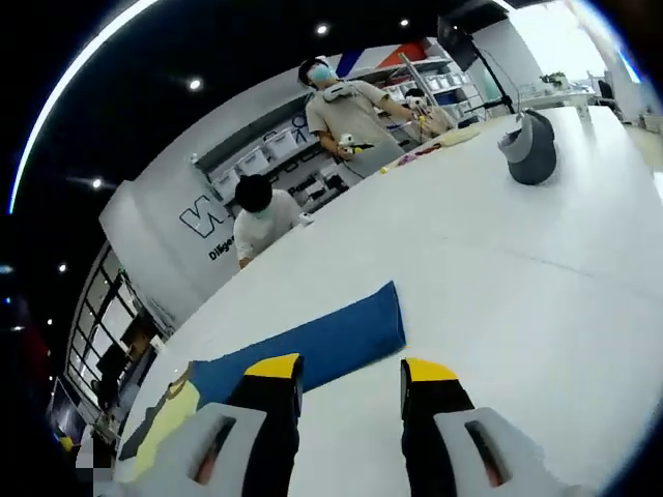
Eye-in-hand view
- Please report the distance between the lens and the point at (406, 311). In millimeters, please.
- 236 millimeters.
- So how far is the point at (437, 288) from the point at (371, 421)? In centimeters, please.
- 17 centimeters
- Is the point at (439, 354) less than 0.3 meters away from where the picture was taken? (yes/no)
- Yes
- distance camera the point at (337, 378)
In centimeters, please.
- The camera is 19 centimeters from the point at (337, 378).
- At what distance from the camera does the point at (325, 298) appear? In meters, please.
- The point at (325, 298) sits about 0.32 meters away.
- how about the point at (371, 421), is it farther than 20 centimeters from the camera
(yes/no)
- No
